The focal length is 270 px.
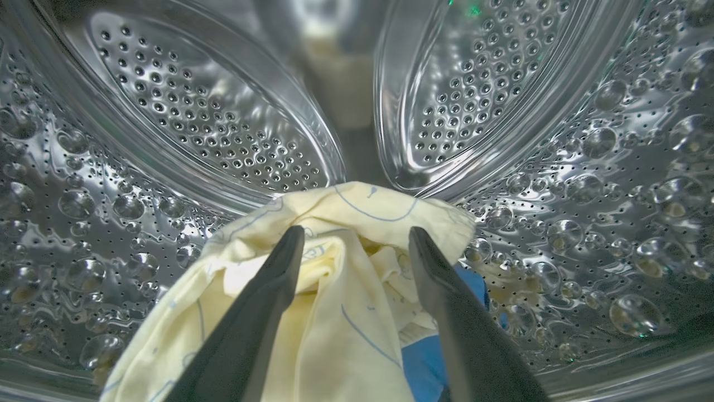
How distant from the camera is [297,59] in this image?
255 millimetres

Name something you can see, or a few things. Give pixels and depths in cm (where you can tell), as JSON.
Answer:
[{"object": "pale-yellow clothes", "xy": [334, 335]}, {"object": "steel drum", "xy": [212, 128], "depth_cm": 31.0}]

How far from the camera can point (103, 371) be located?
0.579 feet

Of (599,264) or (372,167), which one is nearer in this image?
(599,264)

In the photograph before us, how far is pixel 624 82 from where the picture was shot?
0.691ft

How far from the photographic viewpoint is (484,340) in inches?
2.43

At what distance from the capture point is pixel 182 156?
32.2cm

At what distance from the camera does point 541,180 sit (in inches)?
10.62

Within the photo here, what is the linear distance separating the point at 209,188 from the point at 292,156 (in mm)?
112

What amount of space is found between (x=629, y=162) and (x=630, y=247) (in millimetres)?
64

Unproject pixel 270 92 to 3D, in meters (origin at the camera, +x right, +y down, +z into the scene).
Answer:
(-0.090, -0.103, 0.281)

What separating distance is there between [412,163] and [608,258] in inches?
8.38

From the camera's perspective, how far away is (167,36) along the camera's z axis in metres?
0.241

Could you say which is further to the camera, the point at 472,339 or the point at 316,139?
the point at 316,139

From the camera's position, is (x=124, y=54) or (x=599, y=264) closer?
(x=599, y=264)

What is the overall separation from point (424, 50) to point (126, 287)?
0.338 metres

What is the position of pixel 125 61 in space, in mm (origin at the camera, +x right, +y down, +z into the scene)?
(-223, -127, 252)

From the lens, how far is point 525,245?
24.5 cm
